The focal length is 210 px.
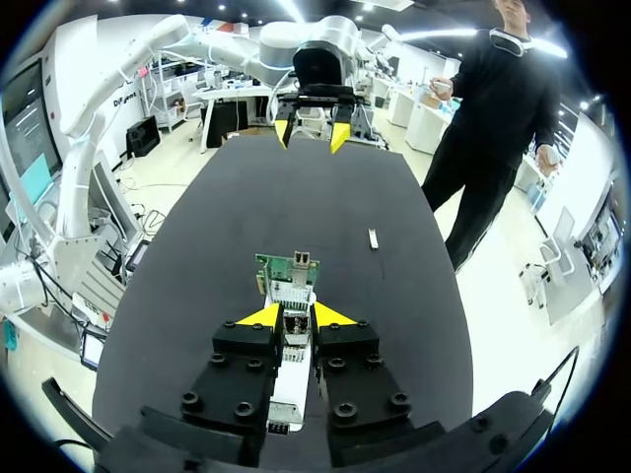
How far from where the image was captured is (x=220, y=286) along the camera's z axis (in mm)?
331

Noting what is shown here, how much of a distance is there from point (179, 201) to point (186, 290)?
26.6 cm

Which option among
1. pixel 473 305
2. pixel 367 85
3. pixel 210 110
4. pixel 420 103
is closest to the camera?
pixel 473 305

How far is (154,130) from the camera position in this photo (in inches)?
93.05

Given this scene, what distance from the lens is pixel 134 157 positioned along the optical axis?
2260 millimetres

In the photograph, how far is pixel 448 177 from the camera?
804 mm

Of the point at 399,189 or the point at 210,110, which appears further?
the point at 210,110

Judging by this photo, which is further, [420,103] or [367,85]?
[367,85]

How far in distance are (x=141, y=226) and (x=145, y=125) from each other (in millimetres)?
1911

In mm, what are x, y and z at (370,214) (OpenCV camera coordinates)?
(155, -36, 468)

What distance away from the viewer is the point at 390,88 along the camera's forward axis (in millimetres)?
3450

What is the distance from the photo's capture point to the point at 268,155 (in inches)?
24.81

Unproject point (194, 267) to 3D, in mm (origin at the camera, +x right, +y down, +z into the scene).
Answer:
(-205, 71, 352)

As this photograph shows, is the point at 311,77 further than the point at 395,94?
No

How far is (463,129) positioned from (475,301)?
118.6cm

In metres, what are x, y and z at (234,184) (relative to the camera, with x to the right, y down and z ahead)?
(-0.183, -0.119, 0.523)

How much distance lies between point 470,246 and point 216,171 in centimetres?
115.4

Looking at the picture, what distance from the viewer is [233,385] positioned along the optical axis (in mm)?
52

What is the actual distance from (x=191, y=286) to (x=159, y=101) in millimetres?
3914

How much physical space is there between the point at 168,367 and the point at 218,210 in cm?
35.2

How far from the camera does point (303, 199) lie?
1.614 ft

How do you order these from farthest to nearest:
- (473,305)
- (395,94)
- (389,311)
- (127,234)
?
(395,94) → (127,234) → (473,305) → (389,311)

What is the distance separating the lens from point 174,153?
2.264 m
